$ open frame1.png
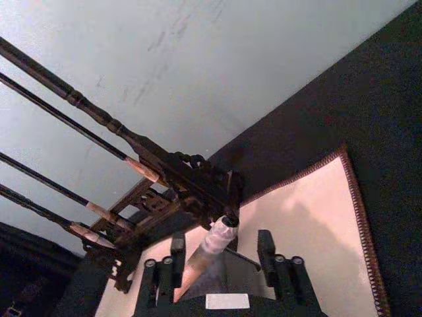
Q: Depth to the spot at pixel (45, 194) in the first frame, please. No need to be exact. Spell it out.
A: seventy-one centimetres
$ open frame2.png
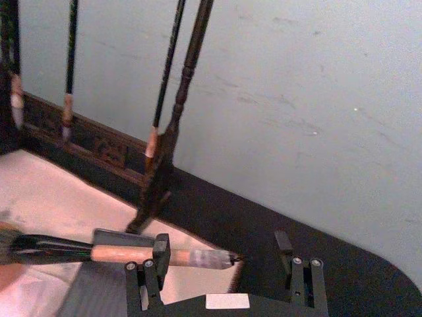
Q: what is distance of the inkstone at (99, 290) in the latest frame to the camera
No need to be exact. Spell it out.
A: twenty-one centimetres
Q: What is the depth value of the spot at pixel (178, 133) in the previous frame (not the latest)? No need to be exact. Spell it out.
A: forty-six centimetres
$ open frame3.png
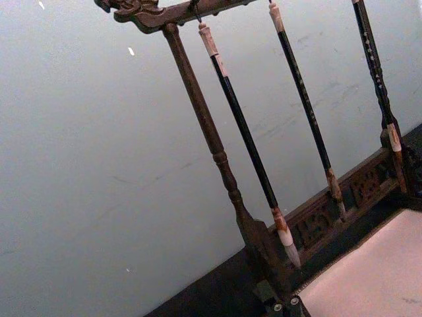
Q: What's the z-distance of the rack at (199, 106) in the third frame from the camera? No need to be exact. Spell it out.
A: twenty-one centimetres
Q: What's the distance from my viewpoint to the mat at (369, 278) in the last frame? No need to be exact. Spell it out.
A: twenty-three centimetres
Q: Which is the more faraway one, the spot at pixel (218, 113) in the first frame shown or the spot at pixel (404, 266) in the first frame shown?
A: the spot at pixel (218, 113) in the first frame shown
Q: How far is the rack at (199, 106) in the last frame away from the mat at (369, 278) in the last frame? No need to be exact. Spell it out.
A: twenty-two centimetres
